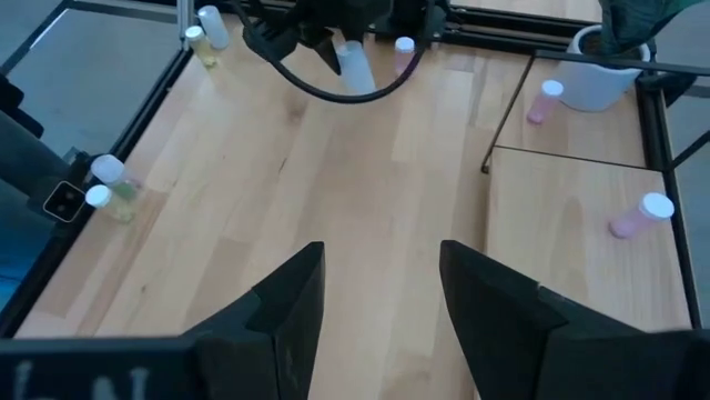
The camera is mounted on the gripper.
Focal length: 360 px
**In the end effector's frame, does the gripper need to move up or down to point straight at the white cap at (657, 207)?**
Shift down.

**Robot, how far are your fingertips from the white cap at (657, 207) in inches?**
About 14.2 inches from the white cap at (657, 207).

